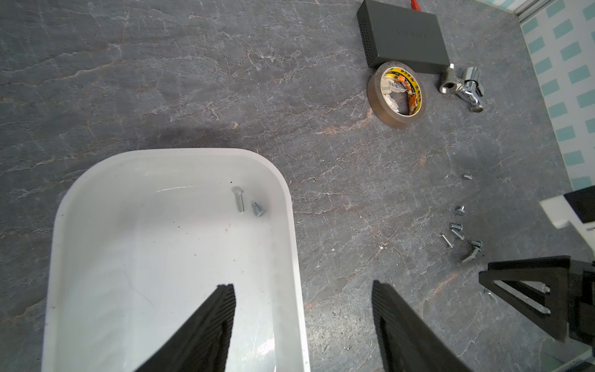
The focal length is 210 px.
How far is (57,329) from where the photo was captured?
0.13 metres

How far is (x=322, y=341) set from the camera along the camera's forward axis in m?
0.23

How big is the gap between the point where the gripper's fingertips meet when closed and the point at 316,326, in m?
0.17

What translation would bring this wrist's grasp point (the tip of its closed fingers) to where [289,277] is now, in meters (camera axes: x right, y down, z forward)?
(-0.009, 0.030, 0.089)

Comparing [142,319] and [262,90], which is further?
[262,90]

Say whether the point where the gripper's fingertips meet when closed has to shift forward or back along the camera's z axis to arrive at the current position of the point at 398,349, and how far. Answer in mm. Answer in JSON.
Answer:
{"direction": "back", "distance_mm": 22}

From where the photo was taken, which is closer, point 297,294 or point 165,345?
point 165,345

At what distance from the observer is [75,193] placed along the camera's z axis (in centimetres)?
14.1

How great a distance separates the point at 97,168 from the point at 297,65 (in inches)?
9.92

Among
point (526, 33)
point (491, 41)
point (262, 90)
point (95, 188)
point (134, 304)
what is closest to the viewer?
point (95, 188)

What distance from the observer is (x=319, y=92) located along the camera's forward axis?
29.9cm

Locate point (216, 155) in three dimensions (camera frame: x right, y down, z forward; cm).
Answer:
(-7.1, -2.0, 17.7)

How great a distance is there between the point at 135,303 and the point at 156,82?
21.4 cm

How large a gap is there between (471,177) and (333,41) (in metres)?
0.32

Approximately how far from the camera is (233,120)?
25.2cm

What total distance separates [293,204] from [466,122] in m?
0.37

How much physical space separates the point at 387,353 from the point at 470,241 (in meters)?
0.34

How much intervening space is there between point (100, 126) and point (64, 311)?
0.524ft

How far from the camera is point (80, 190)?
0.468ft

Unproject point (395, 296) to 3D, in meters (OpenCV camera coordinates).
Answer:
(0.038, 0.043, 0.082)

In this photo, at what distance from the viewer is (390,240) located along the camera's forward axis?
0.29 meters

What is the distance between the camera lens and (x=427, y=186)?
12.84 inches

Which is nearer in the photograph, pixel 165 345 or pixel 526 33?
pixel 165 345

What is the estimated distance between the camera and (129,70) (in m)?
0.23

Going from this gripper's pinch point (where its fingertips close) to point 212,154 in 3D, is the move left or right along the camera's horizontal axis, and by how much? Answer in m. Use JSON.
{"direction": "left", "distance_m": 0.074}

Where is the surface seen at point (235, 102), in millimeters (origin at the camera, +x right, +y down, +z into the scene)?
(-80, -92, 258)

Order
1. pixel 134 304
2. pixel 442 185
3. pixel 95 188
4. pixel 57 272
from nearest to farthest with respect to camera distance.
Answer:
pixel 57 272 < pixel 95 188 < pixel 134 304 < pixel 442 185
